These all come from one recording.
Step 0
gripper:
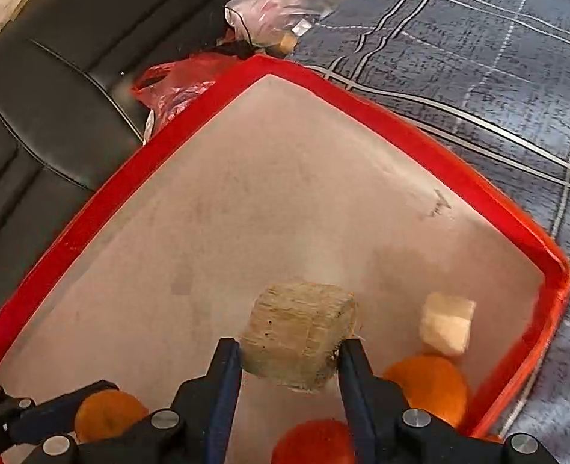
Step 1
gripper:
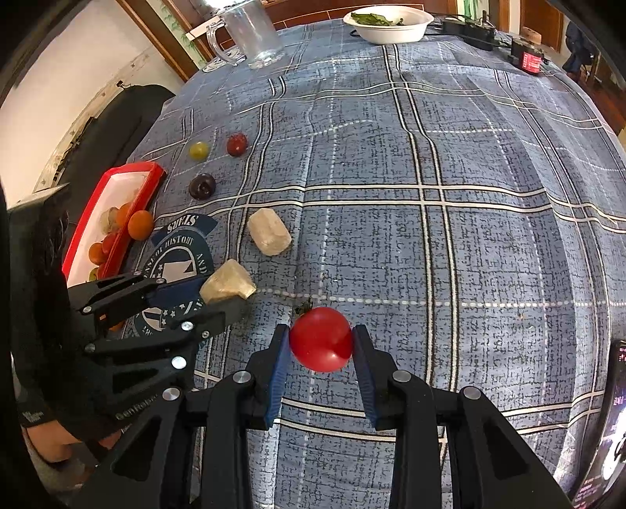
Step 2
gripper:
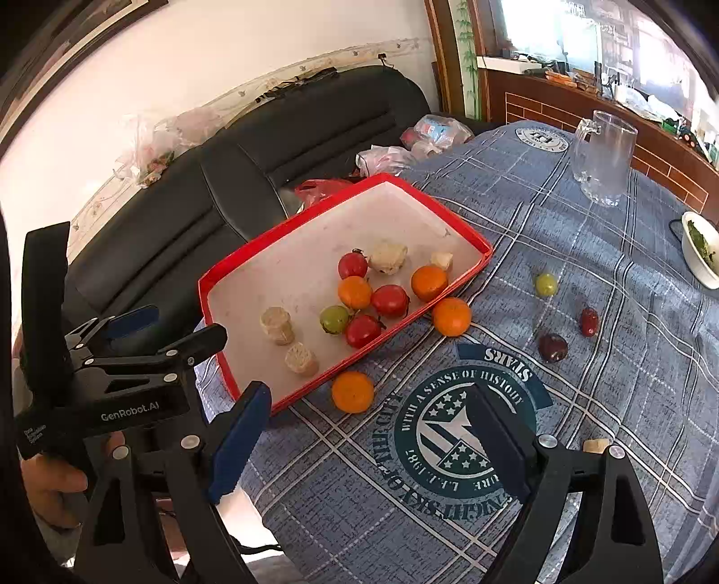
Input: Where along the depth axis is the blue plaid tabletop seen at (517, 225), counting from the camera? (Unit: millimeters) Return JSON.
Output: {"result_mm": 310}
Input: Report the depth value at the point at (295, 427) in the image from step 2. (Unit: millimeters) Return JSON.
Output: {"result_mm": 225}
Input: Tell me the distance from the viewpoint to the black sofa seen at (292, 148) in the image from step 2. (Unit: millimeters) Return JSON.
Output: {"result_mm": 852}
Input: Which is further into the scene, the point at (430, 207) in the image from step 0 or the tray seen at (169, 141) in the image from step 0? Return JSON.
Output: {"result": "tray seen at (169, 141) in the image from step 0"}
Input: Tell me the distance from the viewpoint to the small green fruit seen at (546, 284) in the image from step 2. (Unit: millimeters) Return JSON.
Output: {"result_mm": 240}
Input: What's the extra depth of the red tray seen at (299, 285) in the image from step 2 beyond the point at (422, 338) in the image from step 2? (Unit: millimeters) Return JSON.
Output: {"result_mm": 52}
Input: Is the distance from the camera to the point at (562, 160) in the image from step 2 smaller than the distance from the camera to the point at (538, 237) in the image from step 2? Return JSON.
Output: {"result": false}
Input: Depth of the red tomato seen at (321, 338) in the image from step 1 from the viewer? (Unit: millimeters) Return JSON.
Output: {"result_mm": 107}
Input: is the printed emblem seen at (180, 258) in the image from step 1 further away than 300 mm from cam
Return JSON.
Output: {"result": false}
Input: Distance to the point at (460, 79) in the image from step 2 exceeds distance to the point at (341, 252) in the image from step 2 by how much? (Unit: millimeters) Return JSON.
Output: {"result_mm": 729}
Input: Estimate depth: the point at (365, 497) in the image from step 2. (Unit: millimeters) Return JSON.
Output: {"result_mm": 184}
